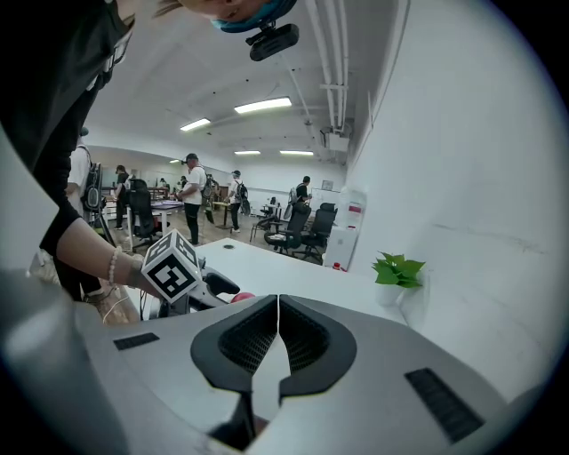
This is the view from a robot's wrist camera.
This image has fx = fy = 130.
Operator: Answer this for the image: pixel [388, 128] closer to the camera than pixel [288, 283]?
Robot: no
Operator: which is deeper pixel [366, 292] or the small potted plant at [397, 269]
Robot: pixel [366, 292]
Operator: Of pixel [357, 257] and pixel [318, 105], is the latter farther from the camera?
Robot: yes
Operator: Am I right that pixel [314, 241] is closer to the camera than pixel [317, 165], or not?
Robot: yes
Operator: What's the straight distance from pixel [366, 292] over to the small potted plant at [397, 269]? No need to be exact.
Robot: 16 centimetres
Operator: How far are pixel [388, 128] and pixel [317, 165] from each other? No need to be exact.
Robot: 439 centimetres
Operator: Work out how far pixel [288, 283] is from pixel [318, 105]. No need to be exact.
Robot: 361 centimetres
